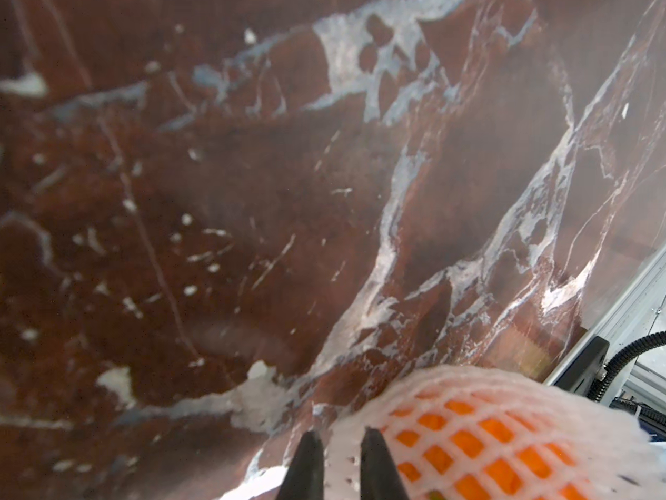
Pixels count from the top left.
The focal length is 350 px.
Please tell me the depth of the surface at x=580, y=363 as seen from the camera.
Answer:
The range from the camera to the surface at x=580, y=363 is 278 mm.
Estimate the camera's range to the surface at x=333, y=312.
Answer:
By my estimate, the surface at x=333, y=312 is 95 mm from the camera.
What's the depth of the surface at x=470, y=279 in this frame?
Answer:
The surface at x=470, y=279 appears at a camera distance of 132 mm.
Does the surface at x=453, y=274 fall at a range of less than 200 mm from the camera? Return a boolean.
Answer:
true
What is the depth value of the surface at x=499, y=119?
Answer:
The picture puts the surface at x=499, y=119 at a depth of 105 mm.
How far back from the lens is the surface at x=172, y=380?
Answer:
The camera sees the surface at x=172, y=380 at a depth of 74 mm.
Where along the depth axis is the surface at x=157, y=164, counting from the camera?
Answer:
From the viewpoint of this photo, the surface at x=157, y=164 is 57 mm away.
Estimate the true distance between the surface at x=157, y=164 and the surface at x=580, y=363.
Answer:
From the surface at x=157, y=164 to the surface at x=580, y=363 it is 330 mm.
